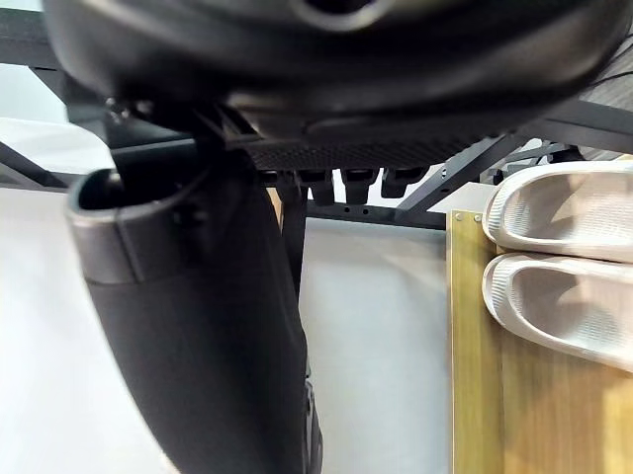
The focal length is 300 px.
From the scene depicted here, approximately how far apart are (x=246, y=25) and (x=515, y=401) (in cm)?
50.5

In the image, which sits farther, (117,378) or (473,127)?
(117,378)

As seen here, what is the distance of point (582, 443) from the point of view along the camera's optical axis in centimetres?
30.4

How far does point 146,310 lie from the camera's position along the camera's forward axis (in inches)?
1.87

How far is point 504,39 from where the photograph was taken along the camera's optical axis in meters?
0.04

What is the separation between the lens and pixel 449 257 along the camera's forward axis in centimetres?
43.7

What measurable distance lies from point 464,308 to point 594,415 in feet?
0.54

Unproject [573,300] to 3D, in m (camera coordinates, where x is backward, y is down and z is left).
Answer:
(-0.297, 0.060, -0.250)

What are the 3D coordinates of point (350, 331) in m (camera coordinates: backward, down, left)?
(-0.426, 0.130, -0.039)

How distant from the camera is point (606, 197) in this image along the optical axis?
27.9 cm

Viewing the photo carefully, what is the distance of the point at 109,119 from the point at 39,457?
519 mm

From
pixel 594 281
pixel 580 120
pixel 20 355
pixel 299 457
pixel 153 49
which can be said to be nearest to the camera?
pixel 153 49

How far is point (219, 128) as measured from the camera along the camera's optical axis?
0.05m

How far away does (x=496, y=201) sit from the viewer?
35.3cm

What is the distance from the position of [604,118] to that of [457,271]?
0.850 feet

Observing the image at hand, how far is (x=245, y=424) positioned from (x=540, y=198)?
1.203 ft

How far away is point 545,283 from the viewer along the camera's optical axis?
310mm

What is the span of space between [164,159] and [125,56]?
0.048ft

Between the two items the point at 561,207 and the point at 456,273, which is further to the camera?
the point at 456,273

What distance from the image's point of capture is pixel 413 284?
1.488 feet

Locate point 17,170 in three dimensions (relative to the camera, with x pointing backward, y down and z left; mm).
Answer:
(-348, -84, 367)

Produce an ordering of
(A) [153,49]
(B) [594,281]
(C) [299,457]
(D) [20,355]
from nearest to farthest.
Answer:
(A) [153,49]
(C) [299,457]
(B) [594,281]
(D) [20,355]
